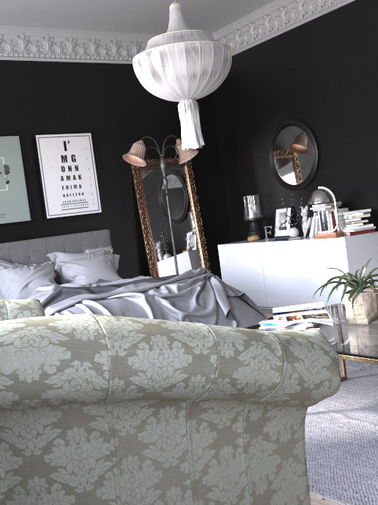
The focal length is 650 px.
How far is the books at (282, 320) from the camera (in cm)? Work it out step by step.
Edges: (259, 324), (303, 316)
Physical span ~ 26.8 cm
Span in pixels = sqrt((303 - 259)**2 + (324 - 316)**2) = 45 px
Distance from the camera = focal length * physical span / span in pixels = 650 * 26.8 / 45 = 387.1 cm
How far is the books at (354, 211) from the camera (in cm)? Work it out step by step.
Edges: (338, 212), (371, 212)
Physical span ~ 38.1 cm
Span in pixels = 371 - 338 = 33 px
Distance from the camera = focal length * physical span / span in pixels = 650 * 38.1 / 33 = 750.5 cm
